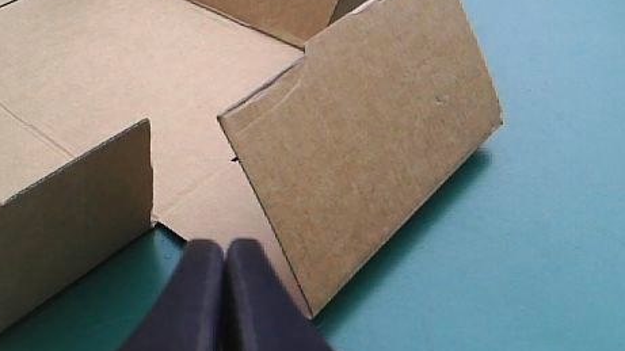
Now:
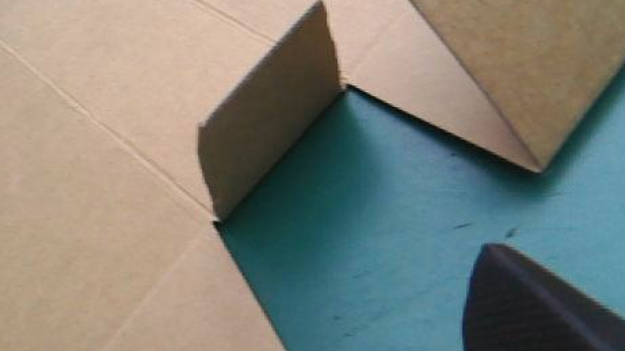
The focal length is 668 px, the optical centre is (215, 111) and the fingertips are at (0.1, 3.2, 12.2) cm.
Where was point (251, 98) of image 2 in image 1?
[59, 193]
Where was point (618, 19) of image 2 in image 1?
[391, 196]
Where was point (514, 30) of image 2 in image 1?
[305, 179]
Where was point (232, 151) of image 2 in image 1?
[26, 249]
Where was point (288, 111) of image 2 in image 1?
[93, 227]
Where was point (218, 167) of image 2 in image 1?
[6, 264]
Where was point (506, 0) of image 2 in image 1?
[302, 152]
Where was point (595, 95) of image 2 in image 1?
[366, 258]
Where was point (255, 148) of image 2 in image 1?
[50, 256]
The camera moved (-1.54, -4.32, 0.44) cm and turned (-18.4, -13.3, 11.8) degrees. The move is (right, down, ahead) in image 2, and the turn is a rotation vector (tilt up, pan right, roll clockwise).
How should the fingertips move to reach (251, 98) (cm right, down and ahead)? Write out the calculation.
Match in image 1: (59, 193)
Lens distortion: small
Without the rotation = (59, 193) rotated by (18.4, 13.3, -11.8) degrees = (214, -9)
Disparity in y = -9 − 98 = -107 px
Pixels from centre = -9 − 111 = -120 px
Depth = (focal length × move down − pixels from centre × move ahead) ÷ disparity = (668 × (-4.32) − (-120) × 0.44) ÷ (-107) = (-2885.76 − (-52.8)) ÷ (-107) = -2832.96 ÷ (-107) = 26.5 cm
Right of the camera = (x − centre x) × depth ÷ focal length = (251 − 215) × 26.5 ÷ 668 = 1.4 cm
Down from the camera = (y − centre y) × depth ÷ focal length = (98 − 111) × 26.5 ÷ 668 = -0.5 cm
Offset = (right, down, depth) − fingertips = (1.4, -0.5, 26.5) − (0.1, 3.2, 12.2) = (1.3, -3.7, 14.3) cm
If I closed now, would that point be between the fingertips? no
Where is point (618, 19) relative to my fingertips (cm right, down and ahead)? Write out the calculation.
Match in image 1: (391, 196)
Lens distortion: small
Without the rotation = (391, 196) rotated by (18.4, 13.3, -11.8) degrees = (569, -83)
Disparity in y = -83 − 19 = -102 px
Pixels from centre = -83 − 111 = -194 px
Depth = (focal length × move down − pixels from centre × move ahead) ÷ disparity = (668 × (-4.32) − (-194) × 0.44) ÷ (-102) = (-2885.76 − (-85.36)) ÷ (-102) = -2800.4 ÷ (-102) = 27.5 cm
Right of the camera ≈ 16.4 cm
Down from the camera ≈ -3.7 cm
Offset = (right, down, depth) − fingertips = (16.4, -3.7, 27.5) − (0.1, 3.2, 12.2) = (16.3, -6.9, 15.3) cm
If I closed now, would that point be between the fingertips? no
